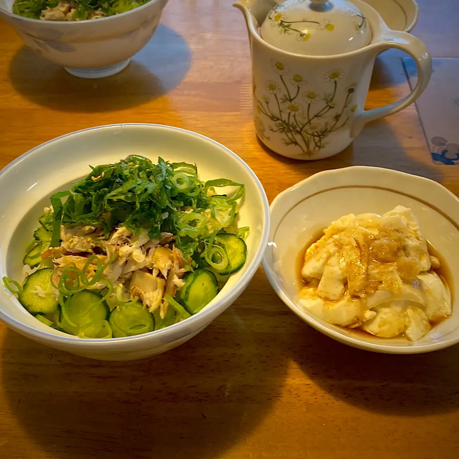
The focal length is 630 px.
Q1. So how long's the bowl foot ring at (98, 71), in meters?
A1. 0.057 metres.

